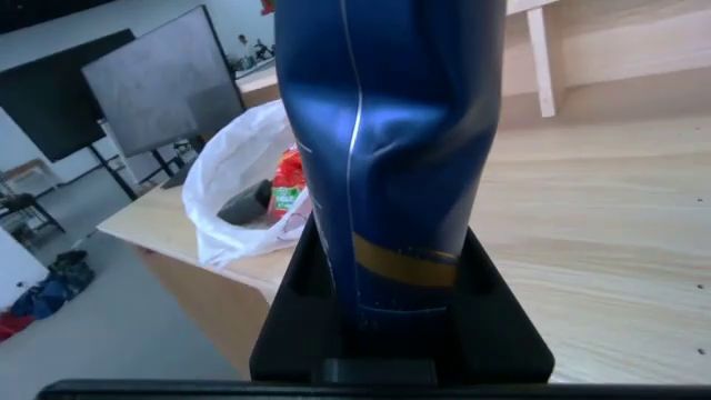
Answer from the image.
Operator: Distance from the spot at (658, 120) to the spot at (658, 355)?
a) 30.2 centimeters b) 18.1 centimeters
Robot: a)
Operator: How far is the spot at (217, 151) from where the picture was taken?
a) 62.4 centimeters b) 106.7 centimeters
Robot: a)
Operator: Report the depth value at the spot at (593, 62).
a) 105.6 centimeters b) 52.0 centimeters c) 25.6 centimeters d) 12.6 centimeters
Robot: b)
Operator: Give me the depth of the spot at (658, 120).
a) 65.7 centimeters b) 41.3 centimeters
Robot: b)
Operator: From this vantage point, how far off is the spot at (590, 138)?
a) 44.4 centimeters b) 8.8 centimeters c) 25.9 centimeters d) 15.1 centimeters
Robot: a)
